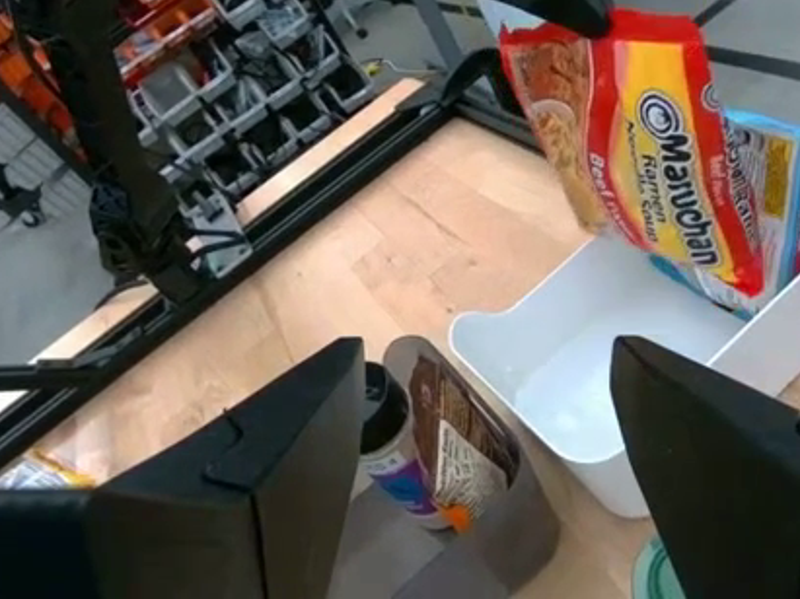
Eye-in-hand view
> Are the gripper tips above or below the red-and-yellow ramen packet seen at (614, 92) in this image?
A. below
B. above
A
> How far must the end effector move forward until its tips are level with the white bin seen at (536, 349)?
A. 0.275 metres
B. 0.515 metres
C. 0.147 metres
A
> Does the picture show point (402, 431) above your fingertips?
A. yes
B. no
B
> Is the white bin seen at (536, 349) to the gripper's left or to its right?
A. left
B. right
B
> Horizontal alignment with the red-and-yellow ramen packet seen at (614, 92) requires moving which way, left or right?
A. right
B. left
A
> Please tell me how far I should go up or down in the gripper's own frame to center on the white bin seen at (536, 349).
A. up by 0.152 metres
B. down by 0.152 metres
B
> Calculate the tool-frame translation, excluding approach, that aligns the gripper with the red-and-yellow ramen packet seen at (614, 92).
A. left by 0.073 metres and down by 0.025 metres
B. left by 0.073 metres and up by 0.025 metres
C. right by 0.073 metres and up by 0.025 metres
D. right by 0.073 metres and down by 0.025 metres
C
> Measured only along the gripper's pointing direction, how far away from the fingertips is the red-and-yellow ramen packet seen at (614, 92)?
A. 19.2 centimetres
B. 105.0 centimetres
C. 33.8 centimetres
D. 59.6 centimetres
A
